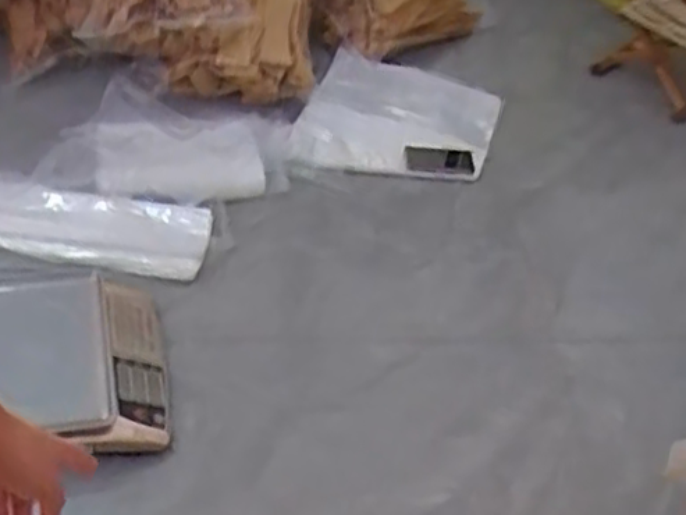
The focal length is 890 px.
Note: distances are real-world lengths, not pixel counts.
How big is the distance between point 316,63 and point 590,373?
1145mm

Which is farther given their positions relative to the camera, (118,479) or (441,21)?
(441,21)

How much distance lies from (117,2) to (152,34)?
0.417 ft

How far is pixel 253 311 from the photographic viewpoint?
1.67 metres

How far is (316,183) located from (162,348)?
570mm

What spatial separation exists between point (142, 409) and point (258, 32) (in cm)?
93.4

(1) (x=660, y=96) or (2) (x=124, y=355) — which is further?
(1) (x=660, y=96)

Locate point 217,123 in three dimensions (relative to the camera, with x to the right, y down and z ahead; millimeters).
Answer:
(-271, -291, 1912)

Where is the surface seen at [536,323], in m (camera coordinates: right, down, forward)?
(0.363, 0.124, 1.677)

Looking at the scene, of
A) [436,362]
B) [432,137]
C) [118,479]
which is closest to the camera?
[118,479]

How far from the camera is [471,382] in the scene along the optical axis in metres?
1.59

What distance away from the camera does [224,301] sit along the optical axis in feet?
5.53

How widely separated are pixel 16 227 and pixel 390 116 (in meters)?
0.85

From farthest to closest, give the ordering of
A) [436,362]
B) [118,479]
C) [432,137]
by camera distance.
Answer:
[432,137] → [436,362] → [118,479]

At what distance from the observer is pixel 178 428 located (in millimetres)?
1481

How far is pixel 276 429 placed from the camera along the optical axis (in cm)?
149.0

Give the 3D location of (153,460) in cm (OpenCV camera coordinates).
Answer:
(-31.0, 33.2, 144.3)

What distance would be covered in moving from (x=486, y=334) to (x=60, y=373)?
76.6 cm

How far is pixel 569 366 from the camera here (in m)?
1.62

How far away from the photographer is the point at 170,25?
2.00m

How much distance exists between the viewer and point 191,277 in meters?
1.69

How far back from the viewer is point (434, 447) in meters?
1.51
